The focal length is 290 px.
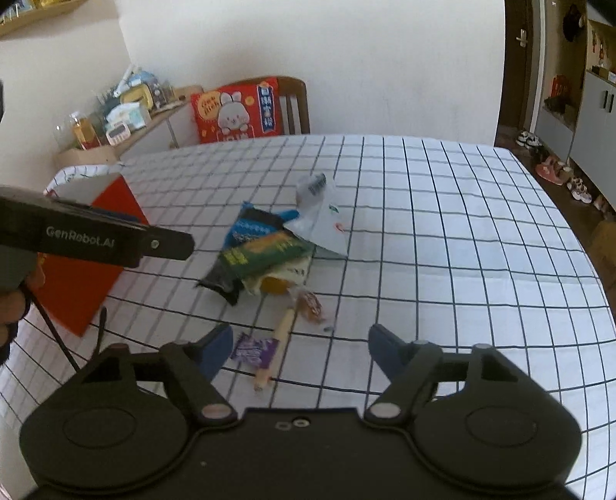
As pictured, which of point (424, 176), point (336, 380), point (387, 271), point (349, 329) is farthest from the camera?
point (424, 176)

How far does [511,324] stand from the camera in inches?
8.53

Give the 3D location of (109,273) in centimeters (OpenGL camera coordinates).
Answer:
(-26.1, -1.3, -32.1)

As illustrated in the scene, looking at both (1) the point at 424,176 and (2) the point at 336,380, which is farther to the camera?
(1) the point at 424,176

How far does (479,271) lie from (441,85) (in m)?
0.97

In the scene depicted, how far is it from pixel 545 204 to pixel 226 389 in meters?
0.49

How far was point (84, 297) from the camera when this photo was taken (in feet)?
0.92

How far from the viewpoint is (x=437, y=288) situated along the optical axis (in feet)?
0.85

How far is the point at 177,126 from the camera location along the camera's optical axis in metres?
0.90

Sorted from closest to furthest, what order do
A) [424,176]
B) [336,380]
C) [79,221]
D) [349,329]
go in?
[79,221] → [336,380] → [349,329] → [424,176]

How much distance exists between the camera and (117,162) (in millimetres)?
646

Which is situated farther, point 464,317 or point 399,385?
point 464,317

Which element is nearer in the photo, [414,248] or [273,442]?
[273,442]

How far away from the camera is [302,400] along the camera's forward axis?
0.684 ft

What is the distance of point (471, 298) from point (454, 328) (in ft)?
0.13

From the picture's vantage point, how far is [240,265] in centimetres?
25.1

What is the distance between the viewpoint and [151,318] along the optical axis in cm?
28.4

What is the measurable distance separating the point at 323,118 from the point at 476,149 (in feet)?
2.53

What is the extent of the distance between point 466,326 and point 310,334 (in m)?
0.14

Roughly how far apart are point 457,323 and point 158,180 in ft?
1.85

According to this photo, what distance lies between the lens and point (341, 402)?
203 mm

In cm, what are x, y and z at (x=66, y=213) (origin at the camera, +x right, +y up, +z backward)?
(-10.1, 2.1, -8.9)

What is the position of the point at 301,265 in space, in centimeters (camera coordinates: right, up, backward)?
(-0.3, -0.2, -26.8)
